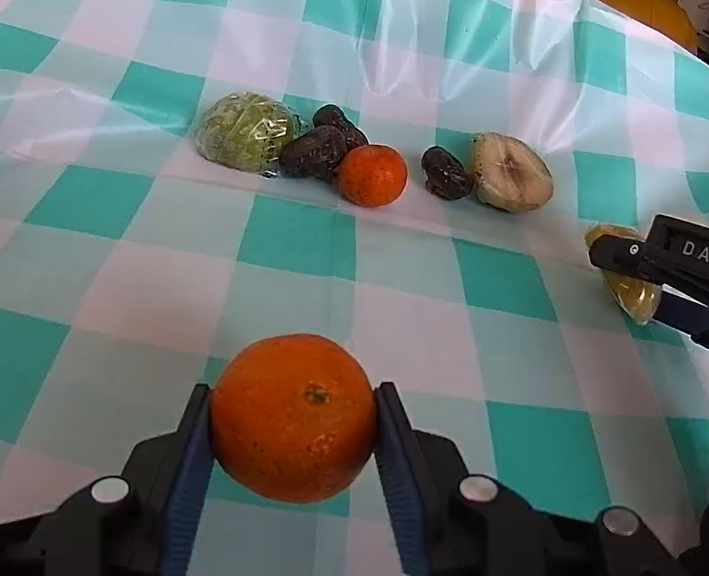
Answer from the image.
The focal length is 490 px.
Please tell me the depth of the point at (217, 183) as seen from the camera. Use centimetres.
26.4 centimetres.
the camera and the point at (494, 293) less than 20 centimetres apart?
No.
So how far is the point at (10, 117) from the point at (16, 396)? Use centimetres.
18.6 centimetres.
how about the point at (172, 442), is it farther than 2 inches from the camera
Yes.
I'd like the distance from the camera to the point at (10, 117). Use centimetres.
22.5 centimetres.
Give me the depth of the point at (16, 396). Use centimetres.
14.0 centimetres.
